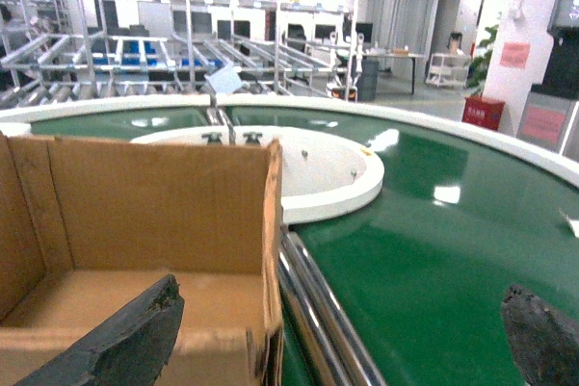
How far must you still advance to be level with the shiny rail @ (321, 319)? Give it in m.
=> 0.268 metres
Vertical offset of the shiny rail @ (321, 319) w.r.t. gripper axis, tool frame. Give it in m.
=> 0.298 metres down
